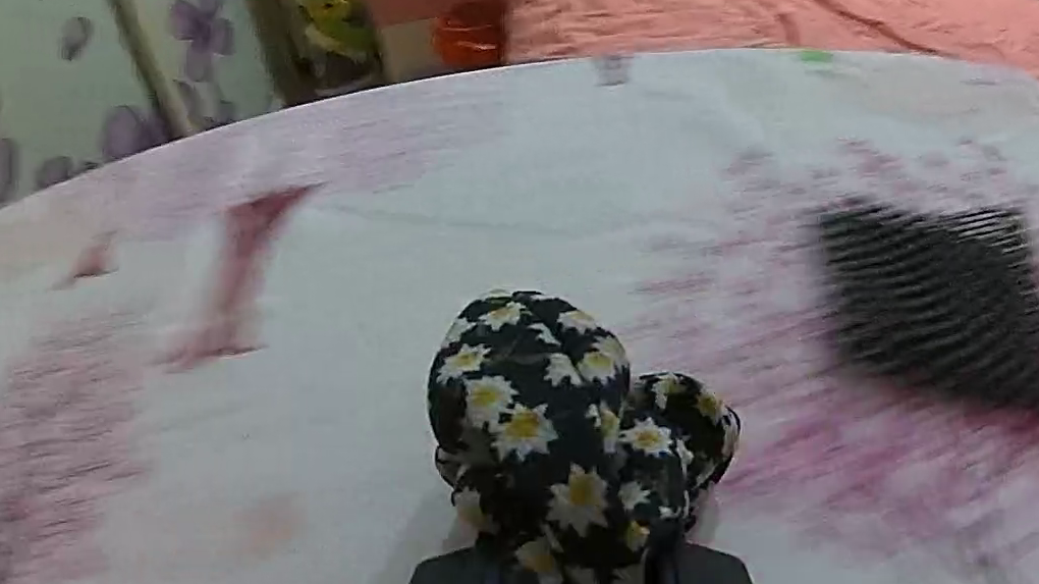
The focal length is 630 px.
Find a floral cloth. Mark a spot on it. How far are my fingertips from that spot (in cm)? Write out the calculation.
Where the fingertips would meet: pixel (581, 521), depth ≈ 13.1 cm
Floral cloth: pixel (576, 466), depth ≈ 9.3 cm
Forward = object depth - fingertip depth = 9.3 - 13.1 = -3.8 cm
Right of the fingertips ≈ -0.1 cm
Down from the fingertips ≈ -1.9 cm
Total distance = √(forward² + right² + down²) = √((-3.8)² + (-0.1)² + (-1.9)²) = 4.2 cm
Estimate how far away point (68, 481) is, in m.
0.148
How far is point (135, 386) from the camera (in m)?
0.171
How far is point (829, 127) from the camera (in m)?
0.237
